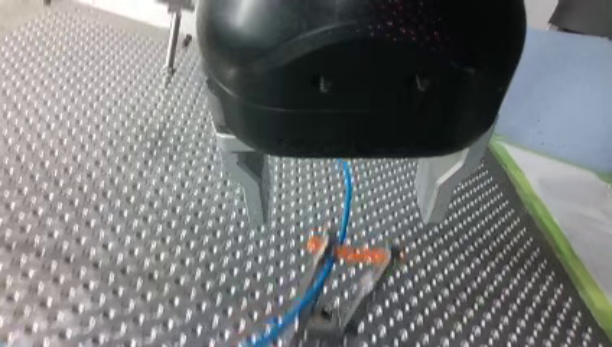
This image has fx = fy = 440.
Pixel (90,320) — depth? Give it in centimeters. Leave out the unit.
29.6
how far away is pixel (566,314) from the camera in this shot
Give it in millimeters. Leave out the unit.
477
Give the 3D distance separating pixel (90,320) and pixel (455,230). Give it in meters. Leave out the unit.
0.407
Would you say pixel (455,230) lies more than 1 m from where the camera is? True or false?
False.
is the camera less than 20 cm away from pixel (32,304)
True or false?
False.
